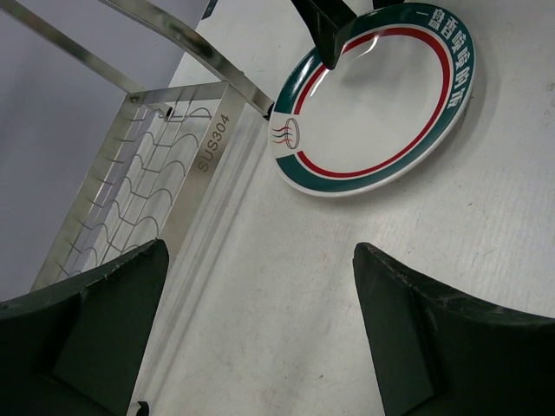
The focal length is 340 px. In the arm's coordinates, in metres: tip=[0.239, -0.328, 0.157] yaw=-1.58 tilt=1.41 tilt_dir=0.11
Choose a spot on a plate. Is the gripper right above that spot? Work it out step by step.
Plate: pixel (355, 125)
Going straight down, the gripper lands at: (385, 308)
Error right in the picture ≈ 0.000 m
Error up in the picture ≈ 0.174 m
Picture right, in the arm's axes = (cos(yaw), sin(yaw)) = (cos(-1.58), sin(-1.58)) = (-0.009, -1.000)
Picture up, in the arm's axes = (-sin(yaw), cos(yaw)) = (1.000, -0.009)
Move = error right · picture right + error up · picture up = 0.000 · (-0.009, -1.000) + 0.174 · (1.000, -0.009) = (0.174, -0.002) m
Goal = tip + move = (0.239, -0.328) + (0.174, -0.002) = (0.413, -0.330) m
Distance to move = √(0.174² + (-0.002)²) = 0.174 m
Lined up (within 0.02 m)? 0.174 ≥ 0.02, so no
